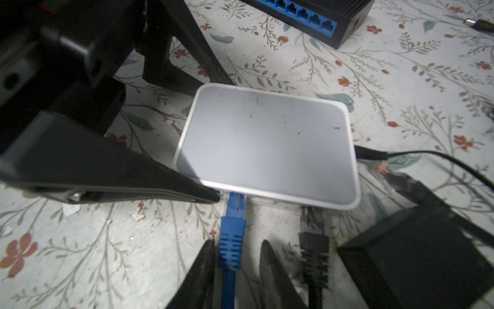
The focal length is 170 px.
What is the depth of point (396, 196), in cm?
11.5
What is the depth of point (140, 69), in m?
0.163
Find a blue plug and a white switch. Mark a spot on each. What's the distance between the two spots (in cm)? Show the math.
Blue plug: at (232, 227), depth ≈ 8.9 cm
White switch: at (267, 144), depth ≈ 10.3 cm
Offset in the image plane ≈ 4.5 cm
Depth offset = 10.3 - 8.9 = 1.4 cm
Straight-line distance = √(offset in the image plane² + depth offset²) = √(4.5² + 1.4²) = 4.7 cm
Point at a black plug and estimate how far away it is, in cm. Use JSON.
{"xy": [313, 240], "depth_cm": 8.9}
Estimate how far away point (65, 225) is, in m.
0.103
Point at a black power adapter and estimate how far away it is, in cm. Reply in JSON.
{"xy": [416, 262], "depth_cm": 7.8}
